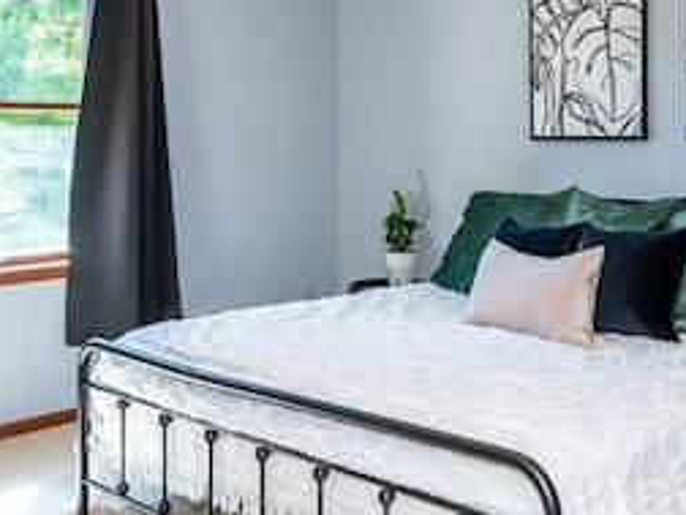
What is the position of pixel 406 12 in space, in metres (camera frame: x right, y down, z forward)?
(0.35, -1.34, 5.12)

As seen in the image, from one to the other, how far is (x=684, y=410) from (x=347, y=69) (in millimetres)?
3516

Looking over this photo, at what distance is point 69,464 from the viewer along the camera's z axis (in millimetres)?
4079

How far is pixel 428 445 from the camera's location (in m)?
2.32

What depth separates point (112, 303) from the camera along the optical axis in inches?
179

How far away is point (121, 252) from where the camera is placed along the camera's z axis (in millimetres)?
4527

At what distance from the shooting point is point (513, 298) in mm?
3339

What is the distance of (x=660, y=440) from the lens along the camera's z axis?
2.29 metres

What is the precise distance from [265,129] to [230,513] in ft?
9.01

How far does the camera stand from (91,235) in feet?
14.7

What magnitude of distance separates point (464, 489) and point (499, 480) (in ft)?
0.36

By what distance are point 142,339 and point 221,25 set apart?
86.9 inches

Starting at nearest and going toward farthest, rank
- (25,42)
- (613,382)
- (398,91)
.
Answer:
(613,382) → (25,42) → (398,91)

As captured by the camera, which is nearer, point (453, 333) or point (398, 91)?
point (453, 333)

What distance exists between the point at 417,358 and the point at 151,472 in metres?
0.94

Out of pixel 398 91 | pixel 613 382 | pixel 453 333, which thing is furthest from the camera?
pixel 398 91

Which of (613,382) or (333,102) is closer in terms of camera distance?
(613,382)

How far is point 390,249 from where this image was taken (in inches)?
201

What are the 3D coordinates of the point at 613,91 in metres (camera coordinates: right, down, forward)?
(1.22, -0.75, 4.18)

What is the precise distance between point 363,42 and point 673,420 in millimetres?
3505

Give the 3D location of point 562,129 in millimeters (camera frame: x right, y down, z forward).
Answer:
(1036, -603, 4413)

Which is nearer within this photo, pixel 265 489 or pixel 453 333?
pixel 265 489

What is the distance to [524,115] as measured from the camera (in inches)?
182
